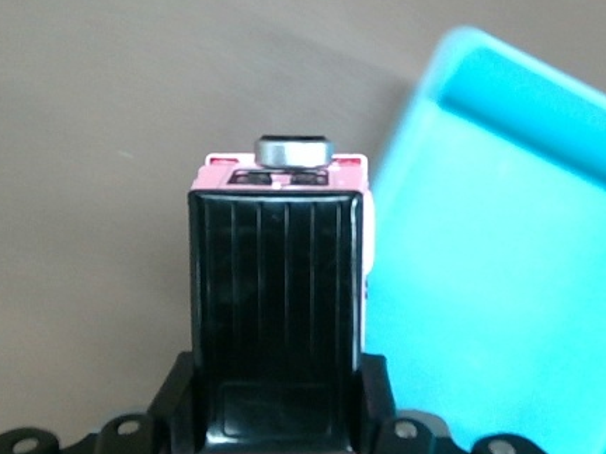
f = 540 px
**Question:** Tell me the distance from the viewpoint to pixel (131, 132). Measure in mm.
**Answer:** Its depth is about 329 mm.

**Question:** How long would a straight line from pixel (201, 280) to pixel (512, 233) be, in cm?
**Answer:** I'd say 25.2 cm.

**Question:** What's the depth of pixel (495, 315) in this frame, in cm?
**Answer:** Approximately 34.5 cm.

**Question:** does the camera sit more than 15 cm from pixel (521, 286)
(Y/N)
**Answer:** Y

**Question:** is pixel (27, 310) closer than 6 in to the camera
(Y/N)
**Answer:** N

